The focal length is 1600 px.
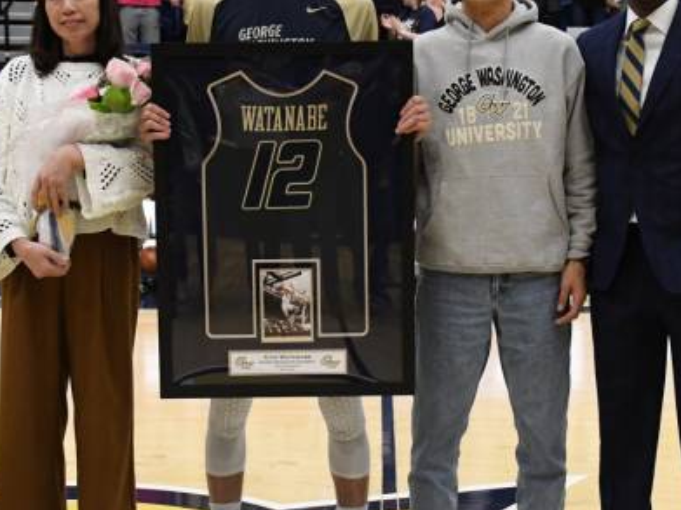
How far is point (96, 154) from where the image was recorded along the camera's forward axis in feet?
14.3

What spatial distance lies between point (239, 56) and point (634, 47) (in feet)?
3.53

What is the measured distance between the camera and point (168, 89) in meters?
4.37

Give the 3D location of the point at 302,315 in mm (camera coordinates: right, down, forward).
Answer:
(-106, 170, 4487)

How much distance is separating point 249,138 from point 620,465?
138cm

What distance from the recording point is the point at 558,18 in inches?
557

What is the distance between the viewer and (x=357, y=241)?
4.45 metres

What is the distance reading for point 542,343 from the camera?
4466mm

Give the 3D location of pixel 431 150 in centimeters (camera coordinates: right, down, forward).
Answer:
(25, -29, 446)

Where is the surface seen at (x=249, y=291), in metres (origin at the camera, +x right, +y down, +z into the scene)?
(-0.25, 0.10, 4.47)

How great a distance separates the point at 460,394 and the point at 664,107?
3.24 feet

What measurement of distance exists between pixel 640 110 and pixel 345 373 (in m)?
1.08

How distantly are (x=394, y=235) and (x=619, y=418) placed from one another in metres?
0.81

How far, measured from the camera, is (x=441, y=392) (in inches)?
179

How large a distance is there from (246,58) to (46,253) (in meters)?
0.75

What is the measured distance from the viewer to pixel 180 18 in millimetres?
14715

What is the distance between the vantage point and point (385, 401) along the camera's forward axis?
7.61m

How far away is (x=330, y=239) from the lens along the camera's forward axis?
4.47 metres
